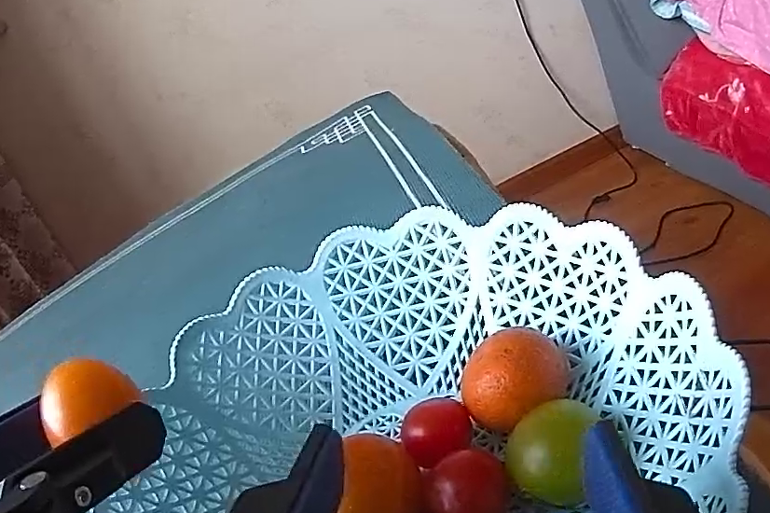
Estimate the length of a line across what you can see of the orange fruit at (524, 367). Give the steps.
True span ≈ 3.8 cm
Opposite edges: (465, 405), (558, 346)
Span in the image = √((558 − 465)² + (405 − 346)²) = 110 px
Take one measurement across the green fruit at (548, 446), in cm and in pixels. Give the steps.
True span ≈ 3.1 cm
Opposite edges: (540, 498), (557, 400)
Span in the image = √((557 − 540)² + (498 − 400)²) = 99 px
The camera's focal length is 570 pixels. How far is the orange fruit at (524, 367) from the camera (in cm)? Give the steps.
Depth = focal length × true span / span in the image = 570 × 3.8 / 110 = 19.7 cm
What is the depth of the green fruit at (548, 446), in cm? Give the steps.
Depth = focal length × true span / span in the image = 570 × 3.1 / 99 = 17.8 cm
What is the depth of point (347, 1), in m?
1.378
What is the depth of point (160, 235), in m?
0.546
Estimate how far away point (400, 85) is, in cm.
153.1
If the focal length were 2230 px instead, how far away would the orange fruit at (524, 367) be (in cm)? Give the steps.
Depth = focal length × true span / span in the image = 2230 × 3.8 / 110 = 77.0 cm
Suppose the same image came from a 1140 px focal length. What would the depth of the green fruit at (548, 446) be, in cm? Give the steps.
Depth = focal length × true span / span in the image = 1140 × 3.1 / 99 = 35.7 cm
